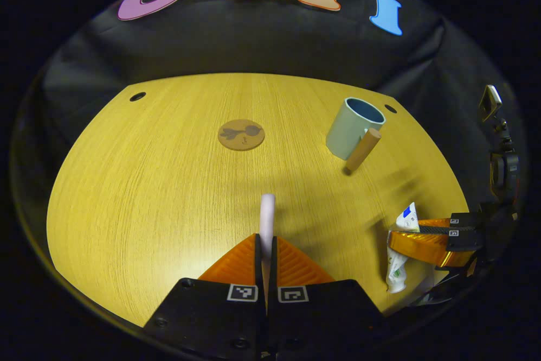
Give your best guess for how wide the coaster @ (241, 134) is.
7.2 centimeters
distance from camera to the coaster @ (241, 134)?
25.9 centimeters
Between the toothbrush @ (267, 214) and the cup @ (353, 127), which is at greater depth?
the cup
